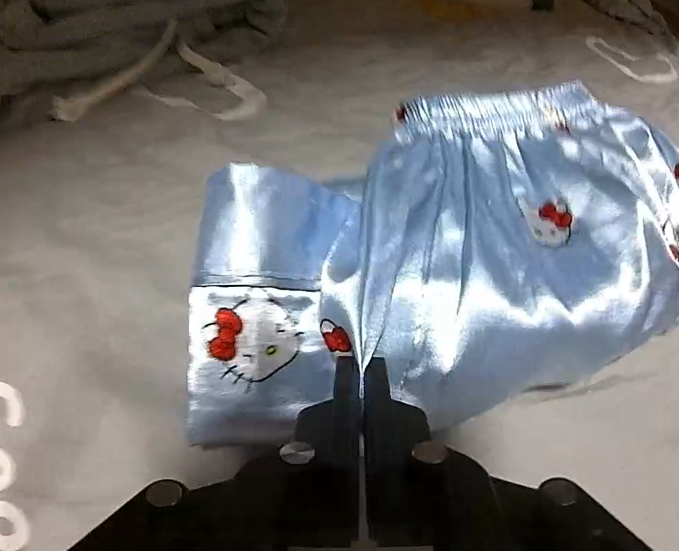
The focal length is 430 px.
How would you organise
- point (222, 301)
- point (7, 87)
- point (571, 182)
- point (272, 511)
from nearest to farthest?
point (272, 511) < point (222, 301) < point (571, 182) < point (7, 87)

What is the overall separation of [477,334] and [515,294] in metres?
0.019

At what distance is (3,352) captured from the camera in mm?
142

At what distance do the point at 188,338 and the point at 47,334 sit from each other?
2.65 inches

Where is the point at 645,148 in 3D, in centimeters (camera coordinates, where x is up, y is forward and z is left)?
(6.3, 16.8, -15.5)

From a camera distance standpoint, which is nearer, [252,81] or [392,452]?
[392,452]

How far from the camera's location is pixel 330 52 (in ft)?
1.074

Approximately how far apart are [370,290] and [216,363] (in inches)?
2.01

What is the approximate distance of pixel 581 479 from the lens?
0.414 feet

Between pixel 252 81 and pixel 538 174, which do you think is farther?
pixel 252 81

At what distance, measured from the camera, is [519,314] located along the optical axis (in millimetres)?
126

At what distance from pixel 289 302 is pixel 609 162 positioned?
0.509 ft

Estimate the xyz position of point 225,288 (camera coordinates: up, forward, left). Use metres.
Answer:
(-0.004, 0.119, 0.033)

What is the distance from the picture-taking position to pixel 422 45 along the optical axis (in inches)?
13.64

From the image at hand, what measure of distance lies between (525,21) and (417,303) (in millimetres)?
489

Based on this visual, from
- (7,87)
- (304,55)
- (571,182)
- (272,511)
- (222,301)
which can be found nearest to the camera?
(272,511)

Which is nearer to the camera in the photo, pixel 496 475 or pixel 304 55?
pixel 496 475

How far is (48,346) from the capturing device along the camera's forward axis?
0.147m

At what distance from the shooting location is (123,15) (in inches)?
10.19

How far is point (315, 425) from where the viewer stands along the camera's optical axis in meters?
0.092

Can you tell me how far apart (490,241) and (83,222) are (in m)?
0.195

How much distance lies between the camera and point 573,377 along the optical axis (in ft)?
0.474

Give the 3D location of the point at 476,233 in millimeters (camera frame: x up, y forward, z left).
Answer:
(15, 144, -48)
